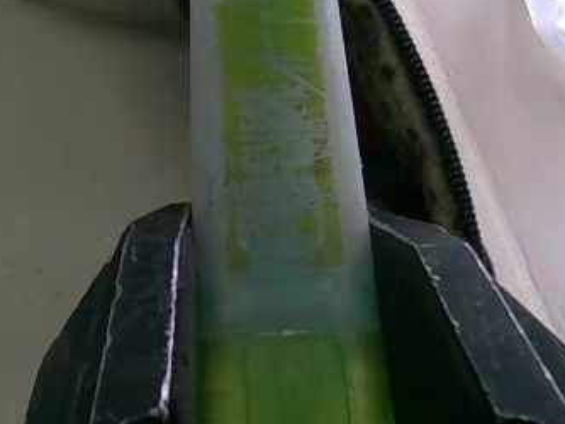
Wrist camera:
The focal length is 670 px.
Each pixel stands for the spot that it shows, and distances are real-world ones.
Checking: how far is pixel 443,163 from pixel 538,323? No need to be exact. roughly 75 millimeters
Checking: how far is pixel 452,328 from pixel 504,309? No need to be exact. roughly 7 millimeters
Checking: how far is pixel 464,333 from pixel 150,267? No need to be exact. roughly 34 millimeters
